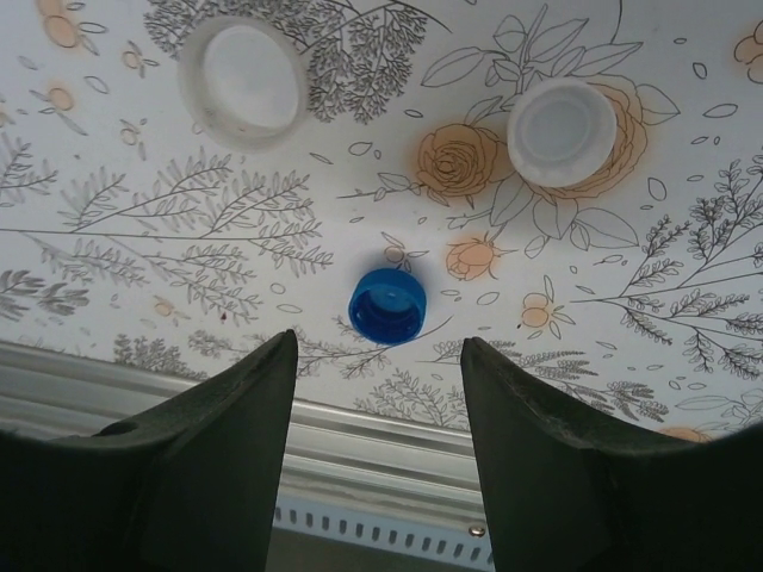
1. how wide would u say the blue cap seen at x=388, y=305 is
3.1cm.
2. From the camera's point of view, which is nearer: the aluminium rail seen at x=358, y=448 or the blue cap seen at x=388, y=305?
The blue cap.
